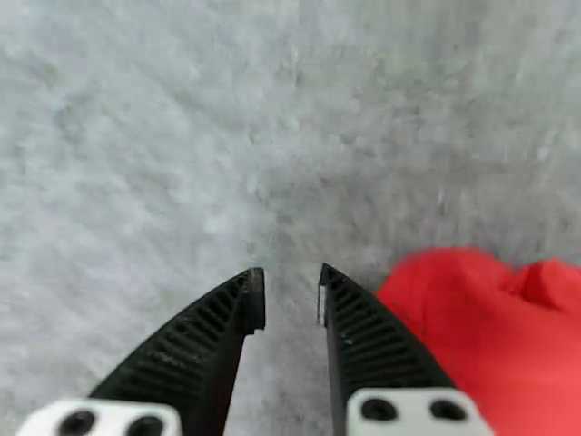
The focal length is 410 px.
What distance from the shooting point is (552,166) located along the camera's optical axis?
14.8 cm

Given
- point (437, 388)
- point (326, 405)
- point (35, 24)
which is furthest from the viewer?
point (326, 405)

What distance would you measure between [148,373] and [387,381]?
0.048 meters

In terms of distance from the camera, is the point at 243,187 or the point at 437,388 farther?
the point at 243,187

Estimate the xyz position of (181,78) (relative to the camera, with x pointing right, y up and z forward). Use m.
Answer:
(-0.032, 0.043, 0.134)

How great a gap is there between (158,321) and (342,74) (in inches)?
4.11

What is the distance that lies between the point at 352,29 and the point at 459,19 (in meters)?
0.036

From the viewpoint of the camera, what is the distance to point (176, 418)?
0.071 meters

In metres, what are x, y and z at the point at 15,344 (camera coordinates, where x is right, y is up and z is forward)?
(-0.090, -0.045, 0.141)

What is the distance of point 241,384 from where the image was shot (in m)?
0.150

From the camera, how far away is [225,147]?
0.137 metres

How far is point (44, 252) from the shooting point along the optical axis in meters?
0.137

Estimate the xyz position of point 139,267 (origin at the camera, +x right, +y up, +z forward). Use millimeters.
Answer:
(-48, -18, 140)

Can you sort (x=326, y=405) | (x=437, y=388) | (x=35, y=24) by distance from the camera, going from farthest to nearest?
1. (x=326, y=405)
2. (x=35, y=24)
3. (x=437, y=388)

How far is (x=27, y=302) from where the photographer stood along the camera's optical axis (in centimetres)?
13.9

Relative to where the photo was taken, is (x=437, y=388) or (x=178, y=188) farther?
(x=178, y=188)

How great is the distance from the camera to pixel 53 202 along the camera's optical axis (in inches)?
5.32

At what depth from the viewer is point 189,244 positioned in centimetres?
14.1

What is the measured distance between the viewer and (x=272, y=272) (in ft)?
0.474

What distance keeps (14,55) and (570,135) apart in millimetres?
188

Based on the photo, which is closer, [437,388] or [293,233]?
[437,388]

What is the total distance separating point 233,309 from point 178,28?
89 mm

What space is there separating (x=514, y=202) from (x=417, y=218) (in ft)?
0.118
